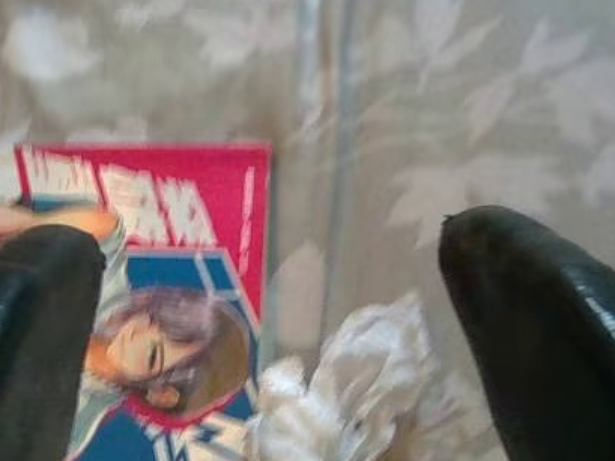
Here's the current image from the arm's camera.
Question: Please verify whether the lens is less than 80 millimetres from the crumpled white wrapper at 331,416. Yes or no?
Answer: no

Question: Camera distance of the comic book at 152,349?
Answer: 205 millimetres

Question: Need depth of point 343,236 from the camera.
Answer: 235 millimetres

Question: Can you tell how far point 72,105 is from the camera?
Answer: 276 millimetres

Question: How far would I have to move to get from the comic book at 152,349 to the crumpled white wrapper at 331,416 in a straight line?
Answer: 65 millimetres

